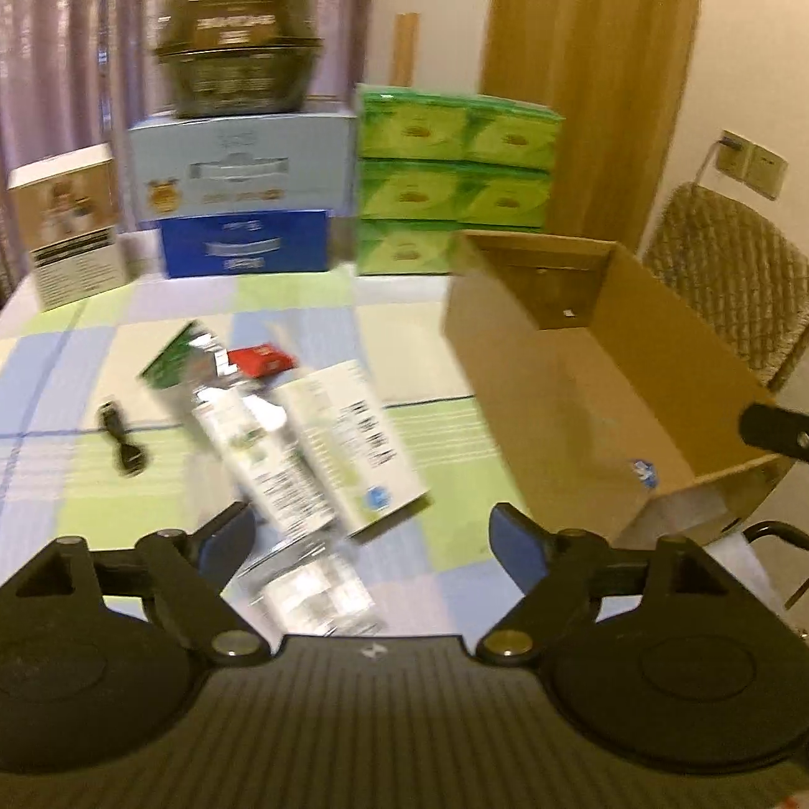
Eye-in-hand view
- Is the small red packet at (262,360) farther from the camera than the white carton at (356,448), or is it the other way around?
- the small red packet
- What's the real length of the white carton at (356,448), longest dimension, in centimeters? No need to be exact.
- approx. 12 centimeters
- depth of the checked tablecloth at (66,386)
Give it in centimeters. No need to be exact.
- approx. 42 centimeters
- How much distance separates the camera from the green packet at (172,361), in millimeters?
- approx. 411 millimeters
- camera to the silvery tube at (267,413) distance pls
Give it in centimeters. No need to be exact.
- approx. 37 centimeters
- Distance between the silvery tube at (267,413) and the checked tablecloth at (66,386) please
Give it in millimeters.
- approx. 250 millimeters
